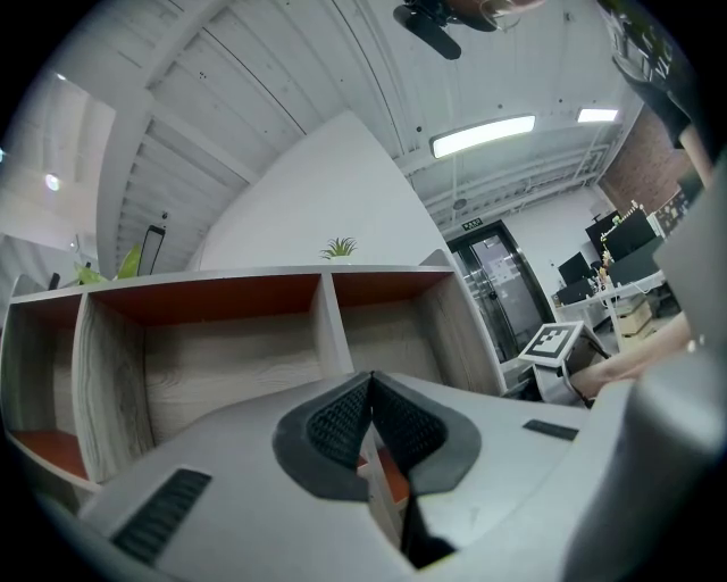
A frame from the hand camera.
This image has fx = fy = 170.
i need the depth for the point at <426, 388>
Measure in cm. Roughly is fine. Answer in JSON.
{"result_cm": 8}
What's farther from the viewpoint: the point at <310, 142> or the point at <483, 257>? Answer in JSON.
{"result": "point at <483, 257>"}
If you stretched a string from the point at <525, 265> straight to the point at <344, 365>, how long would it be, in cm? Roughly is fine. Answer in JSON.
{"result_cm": 372}
